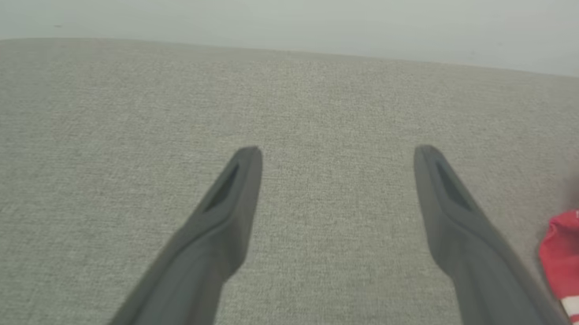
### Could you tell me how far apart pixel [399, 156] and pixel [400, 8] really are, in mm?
The Euclidean distance from pixel [399, 156] to pixel [400, 8] measures 353 millimetres.

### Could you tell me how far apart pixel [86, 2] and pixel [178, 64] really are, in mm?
The Euclidean distance from pixel [86, 2] to pixel [178, 64] measures 294 millimetres.

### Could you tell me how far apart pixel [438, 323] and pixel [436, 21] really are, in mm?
The Euclidean distance from pixel [438, 323] to pixel [436, 21] measures 484 millimetres.

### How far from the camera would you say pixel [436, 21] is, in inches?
The depth of pixel [436, 21] is 21.4 inches.

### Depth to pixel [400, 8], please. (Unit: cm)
The z-distance from the camera to pixel [400, 8] is 53.6 centimetres.

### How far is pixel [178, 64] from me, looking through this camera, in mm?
The camera sees pixel [178, 64] at a depth of 393 millimetres.

